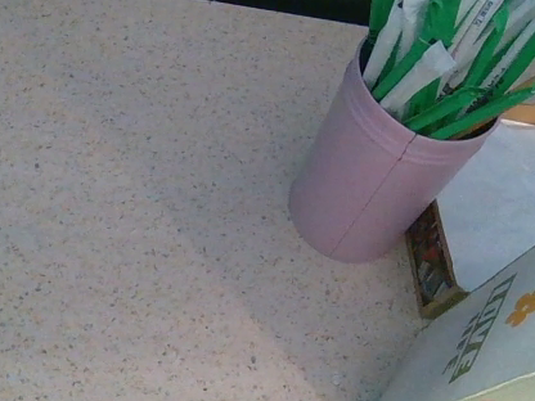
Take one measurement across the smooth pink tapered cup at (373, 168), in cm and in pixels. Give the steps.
Actual size ≈ 9.4 cm
Edge pixels: (317, 136), (429, 201)
Size in the image = √((429 - 317)² + (201 - 136)²) = 129 px
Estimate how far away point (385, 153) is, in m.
0.312
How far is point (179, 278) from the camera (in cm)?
38.5
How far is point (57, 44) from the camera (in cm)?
47.0
